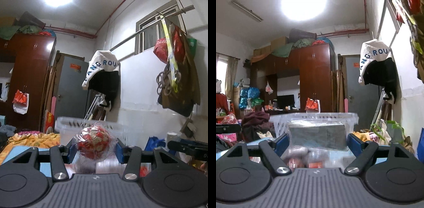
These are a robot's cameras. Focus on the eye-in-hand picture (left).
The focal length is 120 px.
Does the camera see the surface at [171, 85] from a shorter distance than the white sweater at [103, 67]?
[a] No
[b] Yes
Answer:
b
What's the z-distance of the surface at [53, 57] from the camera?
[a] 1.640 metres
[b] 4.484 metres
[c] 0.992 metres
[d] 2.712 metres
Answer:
d
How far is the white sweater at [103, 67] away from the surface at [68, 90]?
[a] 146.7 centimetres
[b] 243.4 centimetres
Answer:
a
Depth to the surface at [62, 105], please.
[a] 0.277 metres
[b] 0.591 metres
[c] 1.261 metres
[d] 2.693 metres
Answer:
d
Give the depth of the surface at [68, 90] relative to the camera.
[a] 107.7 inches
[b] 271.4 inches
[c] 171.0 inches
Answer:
a
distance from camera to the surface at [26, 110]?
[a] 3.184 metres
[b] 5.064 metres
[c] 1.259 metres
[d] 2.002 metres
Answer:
d
